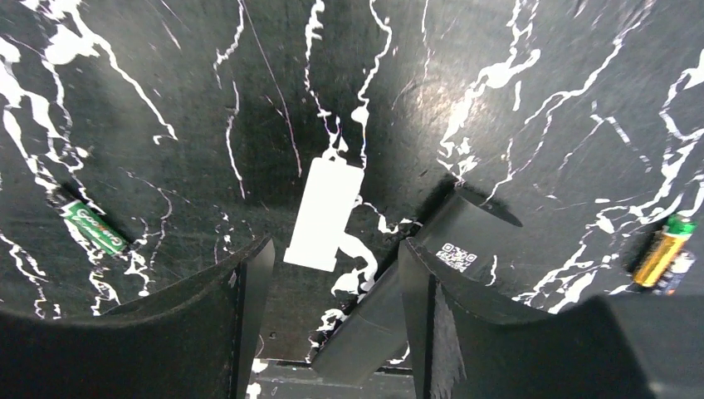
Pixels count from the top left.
Q1. How far past the fingertips, in the pointing direction, is the battery at column 678, row 229, in millimeters? A rough figure will do. Digits only.
A1. 18

Q2. Do I correct left or right to get aligned with the battery at column 678, row 229?
A2. right

Q3. How far forward along the gripper's pointing direction does the small smooth white rectangle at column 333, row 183 sit relative to the gripper's fingertips, in millimeters? A rough figure will do. Digits only.
A3. 32

